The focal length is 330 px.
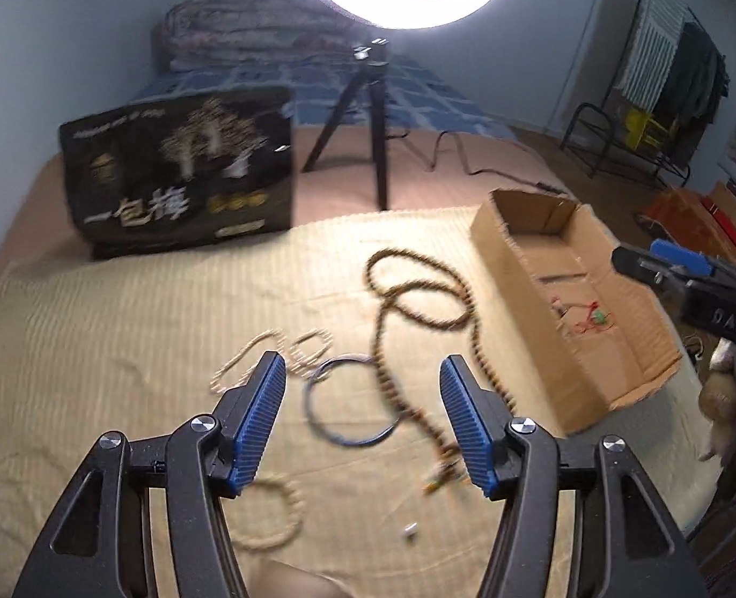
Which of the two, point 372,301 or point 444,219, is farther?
point 444,219

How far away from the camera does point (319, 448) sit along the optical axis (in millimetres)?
208

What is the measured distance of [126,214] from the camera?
0.24m

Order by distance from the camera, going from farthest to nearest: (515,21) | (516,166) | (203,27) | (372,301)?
1. (515,21)
2. (203,27)
3. (516,166)
4. (372,301)

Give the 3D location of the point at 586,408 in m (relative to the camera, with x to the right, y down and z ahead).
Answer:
(0.169, 0.088, 0.207)

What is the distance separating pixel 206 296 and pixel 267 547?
0.683ft

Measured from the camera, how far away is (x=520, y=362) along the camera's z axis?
0.902 feet

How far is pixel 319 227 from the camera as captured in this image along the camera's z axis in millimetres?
342

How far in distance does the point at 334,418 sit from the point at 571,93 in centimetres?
235.2

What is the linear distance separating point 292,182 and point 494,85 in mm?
1817

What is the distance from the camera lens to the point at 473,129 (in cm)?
65.8

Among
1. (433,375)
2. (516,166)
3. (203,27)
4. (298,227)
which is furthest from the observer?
(203,27)

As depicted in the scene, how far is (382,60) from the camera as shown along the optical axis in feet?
0.95

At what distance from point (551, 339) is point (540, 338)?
0.053 ft

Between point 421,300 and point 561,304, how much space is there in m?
0.17

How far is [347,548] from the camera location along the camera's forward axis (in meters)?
0.17

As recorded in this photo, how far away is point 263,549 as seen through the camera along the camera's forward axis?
158 mm

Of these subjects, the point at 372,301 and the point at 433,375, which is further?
the point at 372,301

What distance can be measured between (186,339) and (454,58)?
70.60 inches

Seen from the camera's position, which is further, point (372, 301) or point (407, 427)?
point (372, 301)

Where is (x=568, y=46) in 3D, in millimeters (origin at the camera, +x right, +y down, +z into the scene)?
(1235, -1483, 1267)

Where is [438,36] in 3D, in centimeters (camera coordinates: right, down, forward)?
(36.4, -129.0, 123.4)

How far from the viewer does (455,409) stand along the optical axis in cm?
10.0
